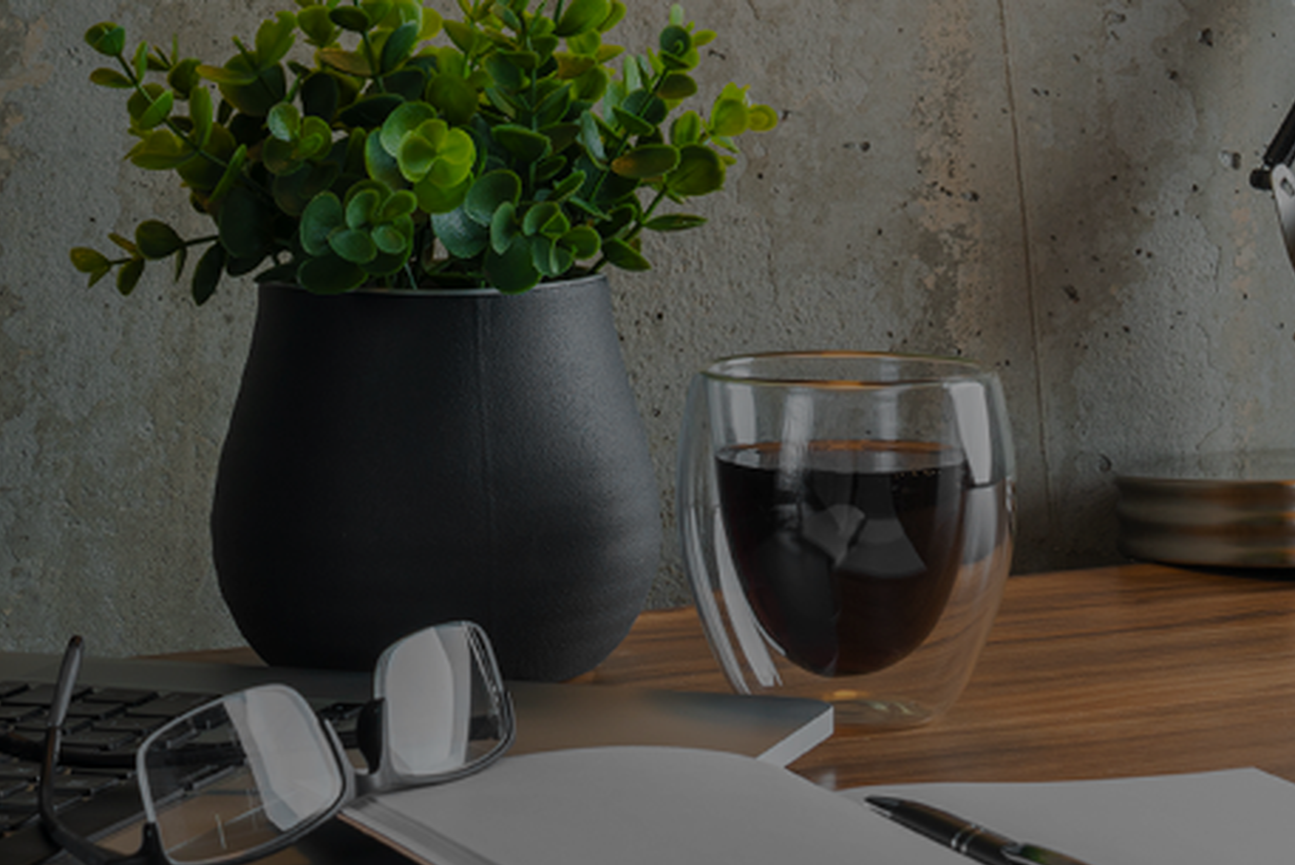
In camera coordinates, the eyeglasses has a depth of 59.1 cm.
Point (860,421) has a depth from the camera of 75.5 cm.
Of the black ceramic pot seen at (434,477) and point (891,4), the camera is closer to the black ceramic pot seen at (434,477).
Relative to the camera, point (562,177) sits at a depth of 83.4 cm.
